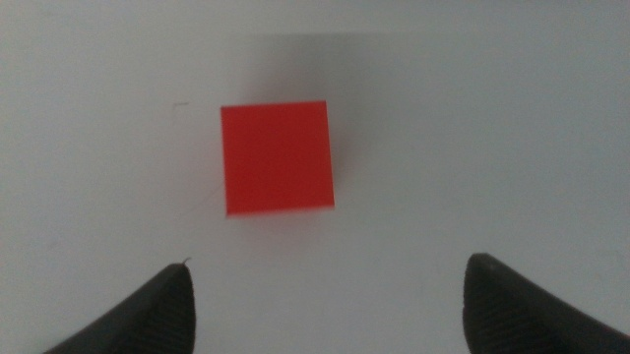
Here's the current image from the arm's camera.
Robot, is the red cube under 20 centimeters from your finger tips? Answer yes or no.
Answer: Yes.
